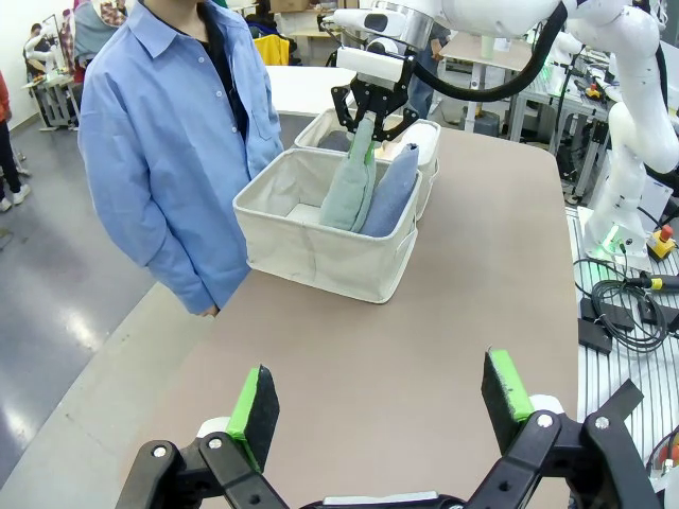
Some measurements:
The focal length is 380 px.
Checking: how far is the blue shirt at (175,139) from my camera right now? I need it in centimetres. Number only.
64.1
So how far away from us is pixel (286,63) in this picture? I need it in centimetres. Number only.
310.1
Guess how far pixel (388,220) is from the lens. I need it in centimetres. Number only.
61.8
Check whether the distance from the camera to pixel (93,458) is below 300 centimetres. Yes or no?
Yes.
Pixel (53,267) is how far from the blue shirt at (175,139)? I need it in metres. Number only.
2.133
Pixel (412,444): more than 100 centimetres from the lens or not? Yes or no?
No.
